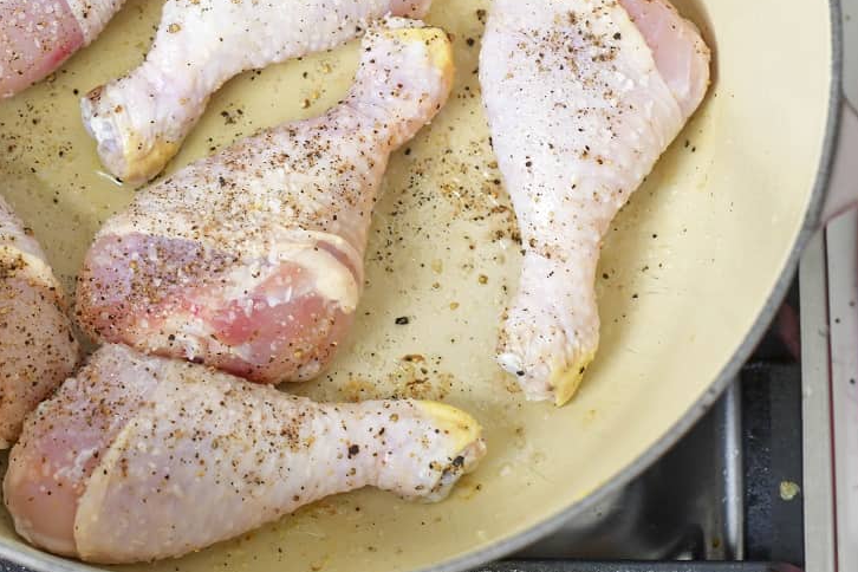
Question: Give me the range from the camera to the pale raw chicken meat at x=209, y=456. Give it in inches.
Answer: 19.2 inches.

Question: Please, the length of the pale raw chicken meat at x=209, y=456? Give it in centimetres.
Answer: 12.5 centimetres.

